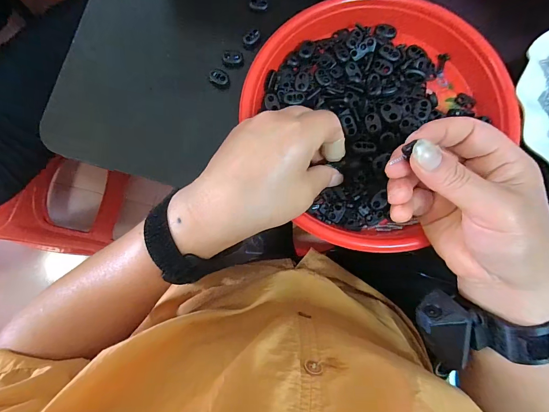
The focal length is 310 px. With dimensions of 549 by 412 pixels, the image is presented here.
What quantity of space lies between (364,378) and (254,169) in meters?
0.161

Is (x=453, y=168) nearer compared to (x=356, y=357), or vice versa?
(x=453, y=168)

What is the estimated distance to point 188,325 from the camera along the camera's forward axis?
23.1 cm

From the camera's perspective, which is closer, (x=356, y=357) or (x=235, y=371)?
(x=235, y=371)

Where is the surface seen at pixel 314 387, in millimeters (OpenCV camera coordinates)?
(26, 122, 210)

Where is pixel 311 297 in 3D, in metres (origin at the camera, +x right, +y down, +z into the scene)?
(0.037, 0.093, 0.319)

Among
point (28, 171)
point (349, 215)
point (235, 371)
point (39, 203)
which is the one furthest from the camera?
point (39, 203)

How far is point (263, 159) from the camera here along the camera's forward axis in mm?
210

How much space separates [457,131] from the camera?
217mm

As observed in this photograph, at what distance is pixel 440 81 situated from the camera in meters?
0.321

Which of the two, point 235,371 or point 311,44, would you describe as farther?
point 311,44

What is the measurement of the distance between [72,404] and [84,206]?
1038 mm

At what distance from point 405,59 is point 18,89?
0.607 metres

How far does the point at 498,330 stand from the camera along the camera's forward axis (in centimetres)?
24.1

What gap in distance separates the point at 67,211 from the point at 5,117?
57.3 centimetres

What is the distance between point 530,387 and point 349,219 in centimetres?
18.3

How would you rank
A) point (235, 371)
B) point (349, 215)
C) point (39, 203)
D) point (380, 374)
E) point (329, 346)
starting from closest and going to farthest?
point (235, 371) → point (380, 374) → point (329, 346) → point (349, 215) → point (39, 203)

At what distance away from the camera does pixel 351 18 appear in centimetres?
32.0

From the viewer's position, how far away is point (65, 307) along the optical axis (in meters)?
0.230

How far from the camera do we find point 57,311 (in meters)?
0.230

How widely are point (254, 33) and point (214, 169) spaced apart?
0.601 ft

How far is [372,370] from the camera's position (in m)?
0.222

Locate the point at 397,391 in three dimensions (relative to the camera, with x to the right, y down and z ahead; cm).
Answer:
(7.8, 11.9, 20.6)
